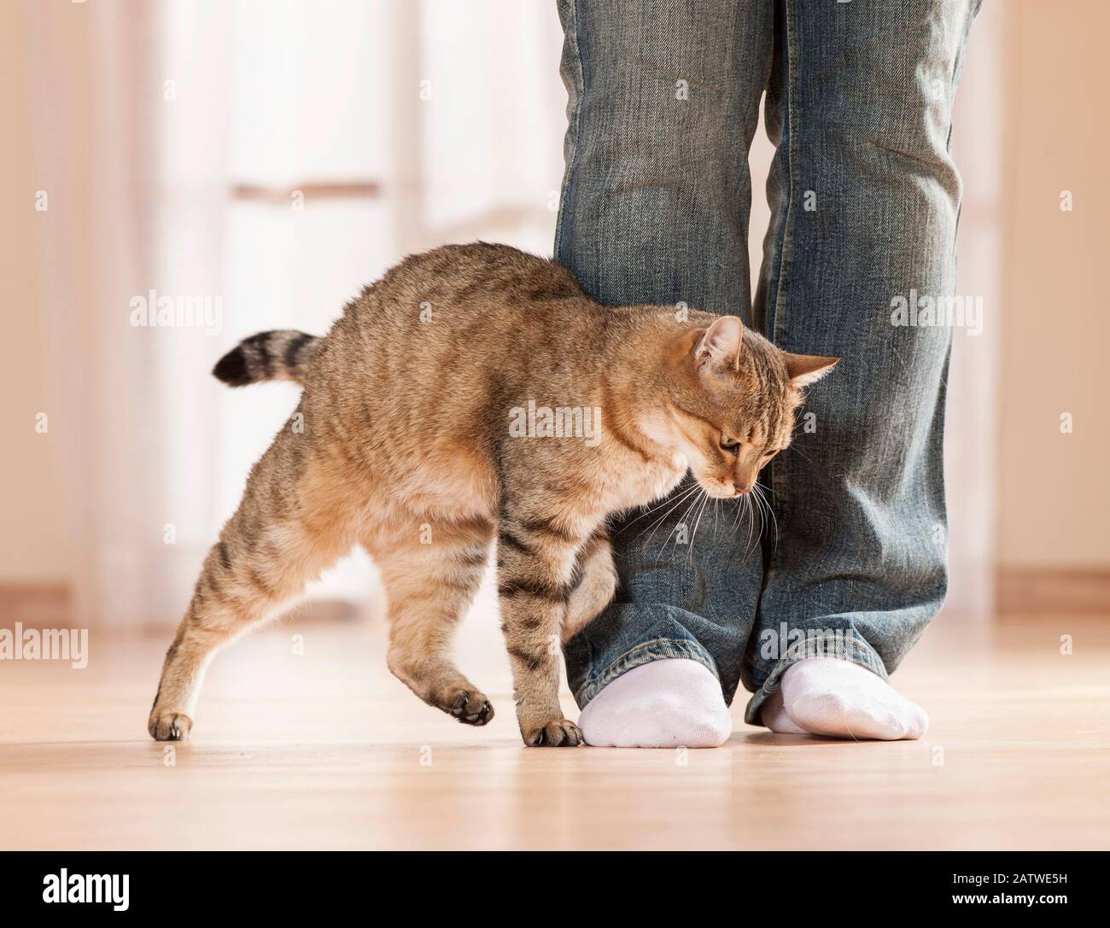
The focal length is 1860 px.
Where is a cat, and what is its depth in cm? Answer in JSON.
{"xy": [481, 464], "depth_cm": 127.5}
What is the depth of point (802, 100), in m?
1.24
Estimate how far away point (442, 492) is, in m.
1.30
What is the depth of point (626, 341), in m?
1.23
